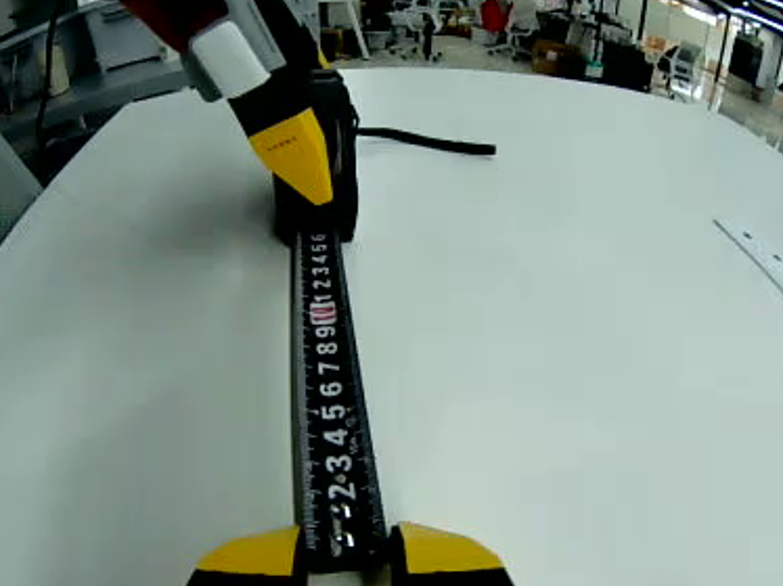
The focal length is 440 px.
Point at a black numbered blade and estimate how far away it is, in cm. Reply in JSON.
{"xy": [340, 511], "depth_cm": 11.7}
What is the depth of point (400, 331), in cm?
19.3
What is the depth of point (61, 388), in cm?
17.0
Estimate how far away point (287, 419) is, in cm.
16.1
